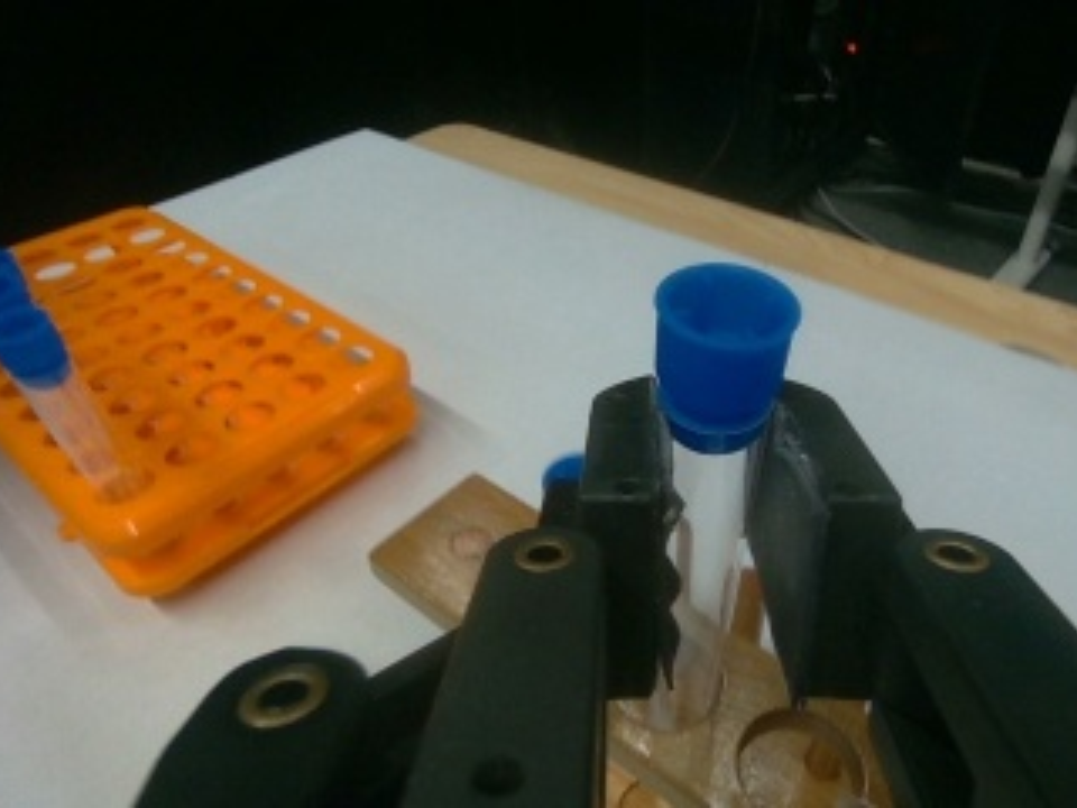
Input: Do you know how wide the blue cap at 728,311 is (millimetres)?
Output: ~13 millimetres.
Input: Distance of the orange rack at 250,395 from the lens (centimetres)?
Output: ~27.8 centimetres.
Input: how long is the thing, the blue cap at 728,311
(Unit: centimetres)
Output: ~2.1 centimetres.
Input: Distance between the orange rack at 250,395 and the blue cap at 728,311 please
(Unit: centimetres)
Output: ~25.4 centimetres.
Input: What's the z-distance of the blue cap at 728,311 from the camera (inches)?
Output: ~3.1 inches.
